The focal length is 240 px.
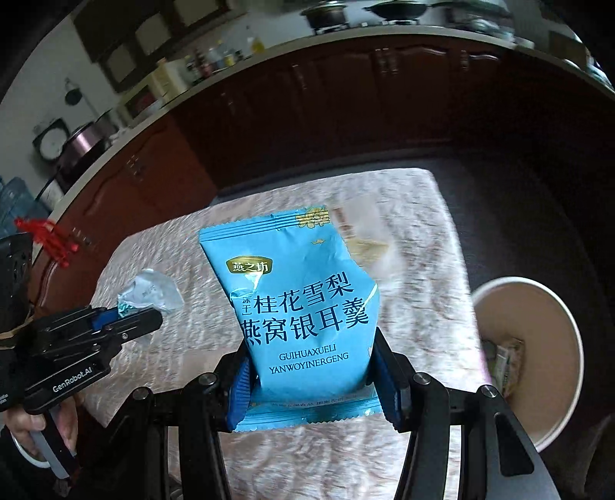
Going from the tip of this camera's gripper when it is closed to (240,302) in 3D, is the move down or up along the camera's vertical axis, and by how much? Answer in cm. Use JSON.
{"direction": "up", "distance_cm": 2.4}

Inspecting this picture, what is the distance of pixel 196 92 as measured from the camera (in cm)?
88.9

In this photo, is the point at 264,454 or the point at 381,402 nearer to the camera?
the point at 381,402

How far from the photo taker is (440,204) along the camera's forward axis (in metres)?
0.271

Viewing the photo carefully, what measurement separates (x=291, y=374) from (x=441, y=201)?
0.975 ft

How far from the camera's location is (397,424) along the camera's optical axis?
6.2 cm

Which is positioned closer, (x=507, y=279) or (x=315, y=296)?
(x=315, y=296)

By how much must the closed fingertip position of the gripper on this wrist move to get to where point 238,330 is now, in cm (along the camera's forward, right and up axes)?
(13.6, -8.5, -3.1)

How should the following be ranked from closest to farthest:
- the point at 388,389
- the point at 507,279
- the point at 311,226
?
1. the point at 388,389
2. the point at 311,226
3. the point at 507,279

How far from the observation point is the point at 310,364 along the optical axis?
0.290 feet

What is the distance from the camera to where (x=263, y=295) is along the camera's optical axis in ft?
0.335

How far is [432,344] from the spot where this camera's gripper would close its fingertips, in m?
0.117

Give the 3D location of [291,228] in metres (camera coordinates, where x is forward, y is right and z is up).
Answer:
(0.118, -0.010, 0.023)

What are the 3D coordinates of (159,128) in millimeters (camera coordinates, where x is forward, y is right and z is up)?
(927, -827, 798)

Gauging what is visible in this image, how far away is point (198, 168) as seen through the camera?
4.169 ft

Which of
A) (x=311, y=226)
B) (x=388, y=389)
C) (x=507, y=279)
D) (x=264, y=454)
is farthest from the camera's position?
(x=507, y=279)

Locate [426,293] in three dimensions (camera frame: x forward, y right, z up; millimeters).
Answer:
(212, 113, -19)

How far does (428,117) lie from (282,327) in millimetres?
1372

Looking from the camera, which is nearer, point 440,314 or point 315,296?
point 315,296

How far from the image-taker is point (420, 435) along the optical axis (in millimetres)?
48

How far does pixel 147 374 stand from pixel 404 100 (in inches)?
55.15

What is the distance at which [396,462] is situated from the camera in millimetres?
121

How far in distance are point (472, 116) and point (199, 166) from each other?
1663 mm

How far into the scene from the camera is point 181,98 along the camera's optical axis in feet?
2.969

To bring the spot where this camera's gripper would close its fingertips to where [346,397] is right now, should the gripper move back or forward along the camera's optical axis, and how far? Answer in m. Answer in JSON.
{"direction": "back", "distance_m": 0.038}

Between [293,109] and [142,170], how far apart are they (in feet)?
2.692

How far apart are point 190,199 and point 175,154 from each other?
0.299m
